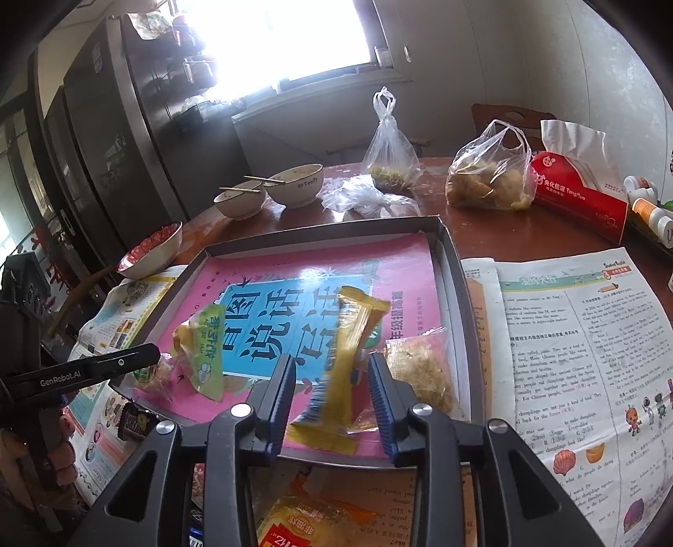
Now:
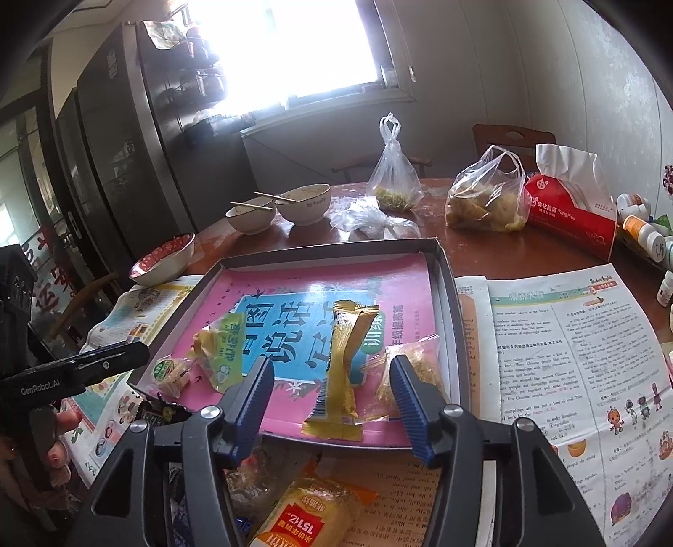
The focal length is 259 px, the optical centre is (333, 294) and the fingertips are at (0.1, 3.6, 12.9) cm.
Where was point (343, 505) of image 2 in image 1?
[335, 528]
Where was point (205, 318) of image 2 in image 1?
[189, 311]
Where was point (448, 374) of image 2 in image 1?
[456, 373]
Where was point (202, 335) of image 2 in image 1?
[181, 330]
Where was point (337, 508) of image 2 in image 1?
[328, 531]
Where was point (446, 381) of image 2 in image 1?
[455, 381]
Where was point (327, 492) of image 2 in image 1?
[316, 513]
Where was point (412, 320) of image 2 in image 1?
[414, 308]
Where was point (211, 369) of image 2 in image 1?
[191, 367]
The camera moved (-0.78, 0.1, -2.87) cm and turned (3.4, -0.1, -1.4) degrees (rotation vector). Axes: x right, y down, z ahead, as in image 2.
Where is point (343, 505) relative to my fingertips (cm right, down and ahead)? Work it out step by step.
Same point in image 1: (335, 528)
Lens distortion: too large to triangulate
Estimated depth ≈ 11.1 cm
Right of the camera ≈ 0.6 cm
Down from the camera ≈ 12.1 cm
From the fingertips = (right, down, depth) - fingertips = (0.6, 12.1, 11.1) - (0.1, 3.6, 12.9) = (0.5, 8.5, -1.8) cm
Between the fingers? no
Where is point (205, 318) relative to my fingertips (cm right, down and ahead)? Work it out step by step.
Same point in image 1: (189, 311)
Lens distortion: too large to triangulate
Estimated depth ≈ 29.8 cm
Right of the camera ≈ -16.3 cm
Down from the camera ≈ 3.1 cm
From the fingertips = (right, down, depth) - fingertips = (-16.3, 3.1, 29.8) - (0.1, 3.6, 12.9) = (-16.4, -0.5, 16.9) cm
Between the fingers? no
